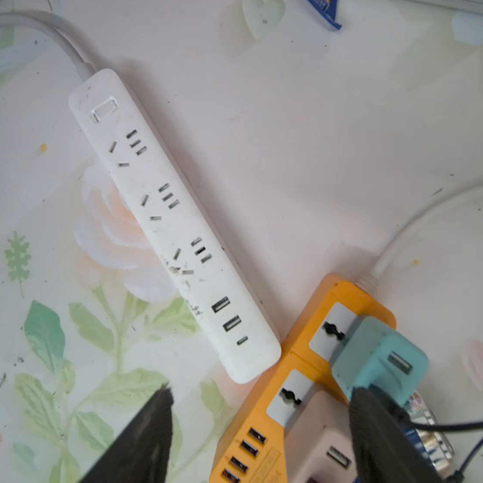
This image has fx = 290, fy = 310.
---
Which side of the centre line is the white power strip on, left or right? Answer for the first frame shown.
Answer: left
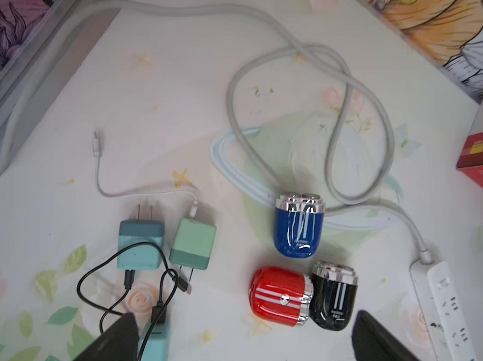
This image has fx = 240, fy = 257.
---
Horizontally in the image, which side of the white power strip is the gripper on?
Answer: left
